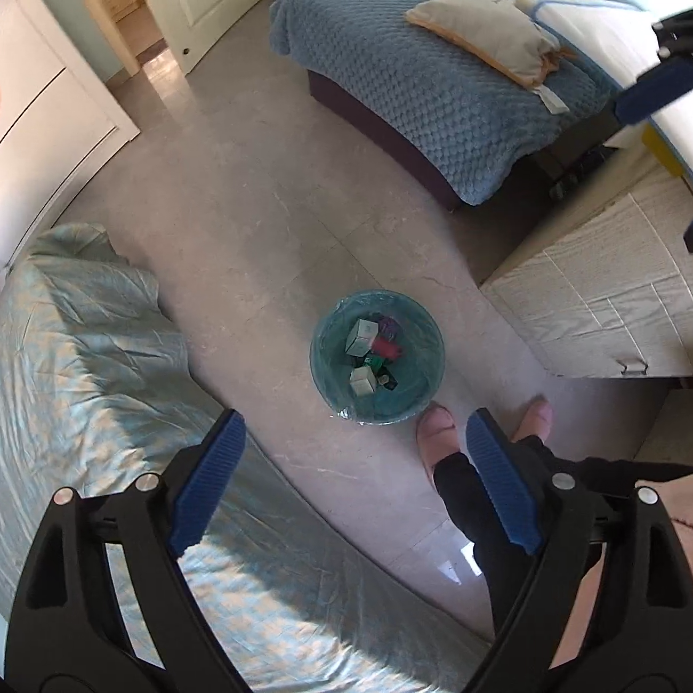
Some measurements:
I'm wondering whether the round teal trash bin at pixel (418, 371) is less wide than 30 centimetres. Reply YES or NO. YES
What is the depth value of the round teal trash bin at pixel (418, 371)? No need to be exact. 64 centimetres
